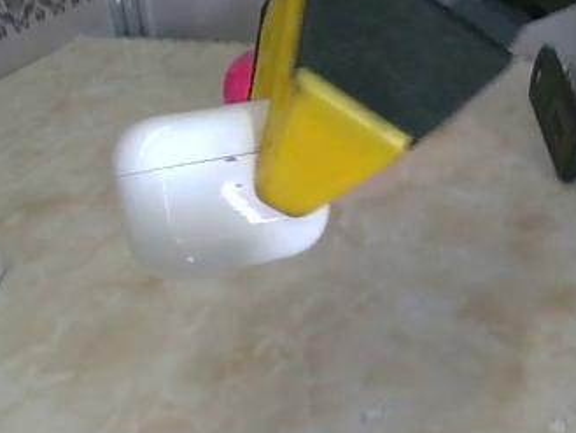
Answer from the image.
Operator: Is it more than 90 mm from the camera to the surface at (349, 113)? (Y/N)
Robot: Y.
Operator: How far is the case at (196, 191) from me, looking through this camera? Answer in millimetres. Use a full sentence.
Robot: Along the camera's viewing axis, the case at (196, 191) is 179 mm out.
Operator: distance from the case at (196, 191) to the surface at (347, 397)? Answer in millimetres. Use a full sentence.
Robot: A string stretched from the case at (196, 191) to the surface at (347, 397) would measure 153 mm.
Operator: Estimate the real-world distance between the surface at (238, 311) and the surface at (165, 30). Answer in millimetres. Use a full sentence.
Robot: A straight line from the surface at (238, 311) to the surface at (165, 30) would be 597 mm long.
